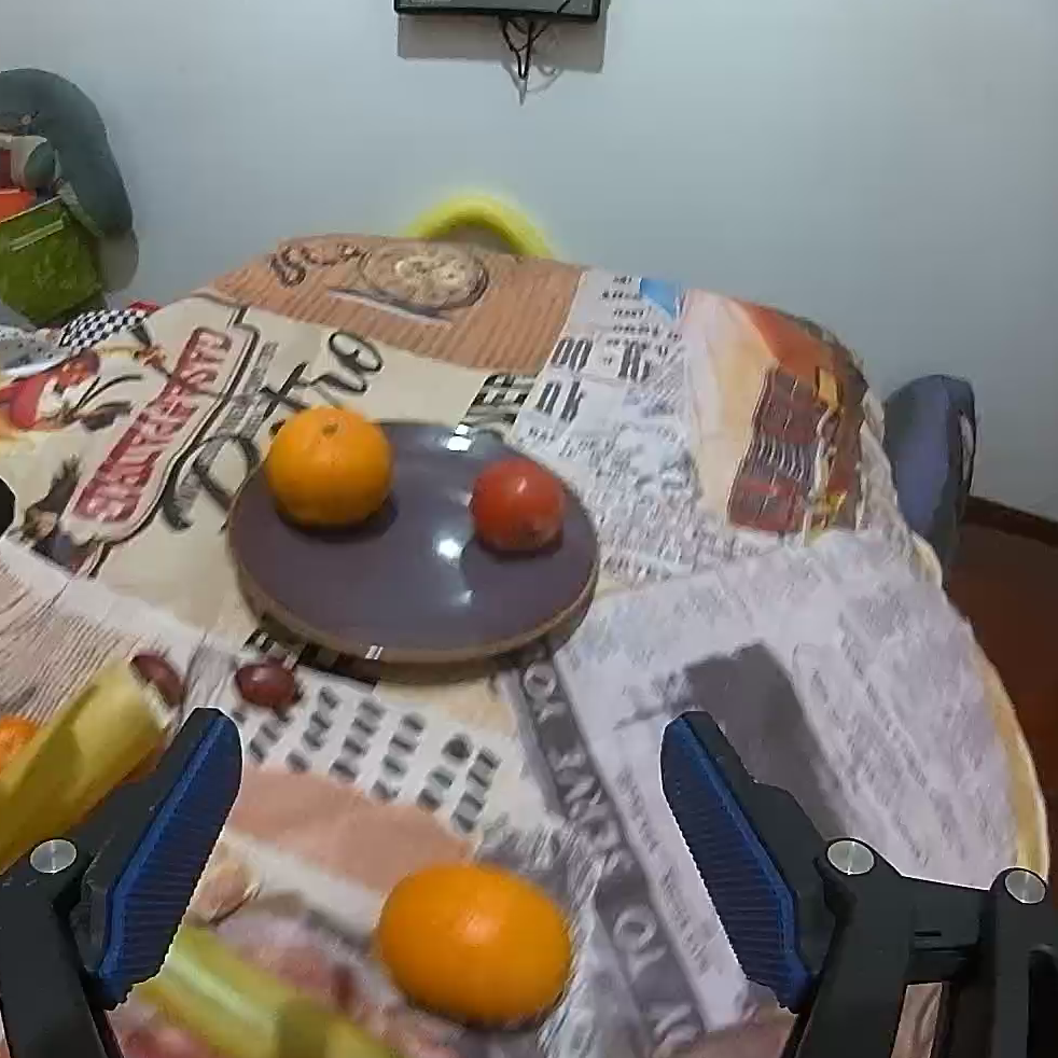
What vertical direction in the picture is the red tomato located at (517, 499) from the orange located at (469, 942), up or down?
up

Answer farther or closer: relative to the camera, which way must the orange located at (469, 942) move to reach the red tomato located at (517, 499)?
farther

width of the red tomato located at (517, 499) less than 3 in? Yes or no?
yes

